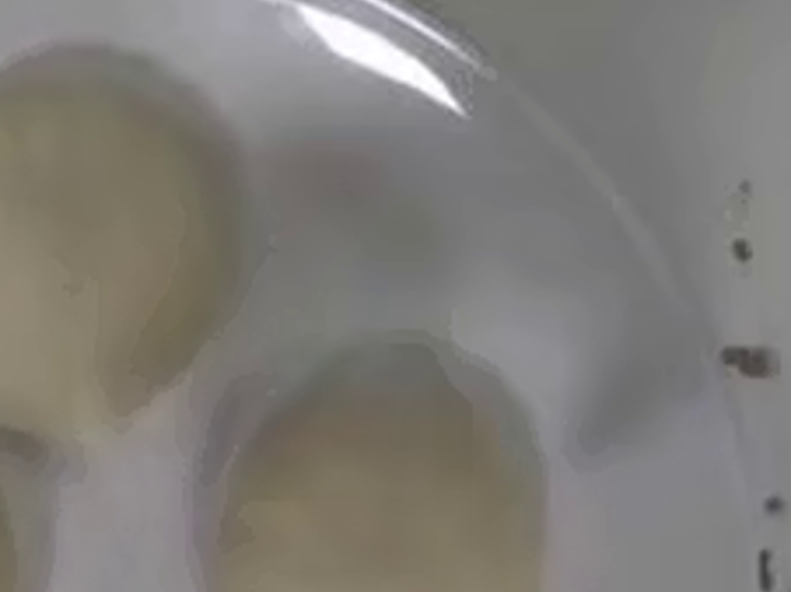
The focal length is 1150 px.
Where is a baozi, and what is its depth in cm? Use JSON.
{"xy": [376, 537], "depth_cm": 26.0}
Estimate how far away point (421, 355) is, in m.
0.285
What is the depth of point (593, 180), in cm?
28.2
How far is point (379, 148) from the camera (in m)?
0.275
